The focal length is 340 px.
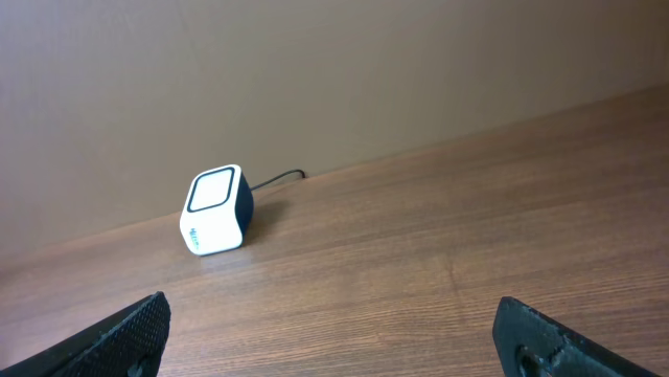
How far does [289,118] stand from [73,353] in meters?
0.549

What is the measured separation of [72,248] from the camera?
27.14 inches

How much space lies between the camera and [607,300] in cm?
25.9

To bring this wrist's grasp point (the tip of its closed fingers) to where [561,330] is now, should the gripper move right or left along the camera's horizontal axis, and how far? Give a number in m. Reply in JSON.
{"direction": "right", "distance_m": 0.049}

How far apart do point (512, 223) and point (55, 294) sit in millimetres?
676

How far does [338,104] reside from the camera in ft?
1.884

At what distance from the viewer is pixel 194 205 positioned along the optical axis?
1.642 ft

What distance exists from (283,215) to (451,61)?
0.360m

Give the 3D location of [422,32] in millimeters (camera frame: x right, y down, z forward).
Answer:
(140, -235, 516)

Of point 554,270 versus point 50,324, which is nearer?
point 554,270

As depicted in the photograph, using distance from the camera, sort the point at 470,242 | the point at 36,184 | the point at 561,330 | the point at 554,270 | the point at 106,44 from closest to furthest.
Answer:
1. the point at 561,330
2. the point at 554,270
3. the point at 470,242
4. the point at 106,44
5. the point at 36,184

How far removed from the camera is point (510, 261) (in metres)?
0.321

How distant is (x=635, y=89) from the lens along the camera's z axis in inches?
21.36

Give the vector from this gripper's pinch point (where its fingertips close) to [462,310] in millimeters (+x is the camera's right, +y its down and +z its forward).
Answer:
(113, 71, 196)

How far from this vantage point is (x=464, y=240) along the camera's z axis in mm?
365

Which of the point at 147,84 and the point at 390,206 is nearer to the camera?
the point at 390,206

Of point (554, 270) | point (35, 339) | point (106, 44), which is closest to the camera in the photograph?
point (554, 270)

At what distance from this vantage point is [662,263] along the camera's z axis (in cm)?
27.2

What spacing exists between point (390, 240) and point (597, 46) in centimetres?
45.3

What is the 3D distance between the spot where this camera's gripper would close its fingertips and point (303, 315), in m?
0.265

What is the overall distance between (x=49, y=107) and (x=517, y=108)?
32.01 inches

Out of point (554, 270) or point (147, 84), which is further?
point (147, 84)

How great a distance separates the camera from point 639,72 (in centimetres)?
53.1

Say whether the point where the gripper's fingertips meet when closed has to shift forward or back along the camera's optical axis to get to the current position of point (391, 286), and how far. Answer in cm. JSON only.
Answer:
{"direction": "forward", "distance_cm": 24.5}

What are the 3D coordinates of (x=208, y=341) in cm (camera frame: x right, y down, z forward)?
(-12.7, 15.9, 34.7)

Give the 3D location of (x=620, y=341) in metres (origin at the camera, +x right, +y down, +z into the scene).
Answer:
(0.198, 0.106, 0.231)
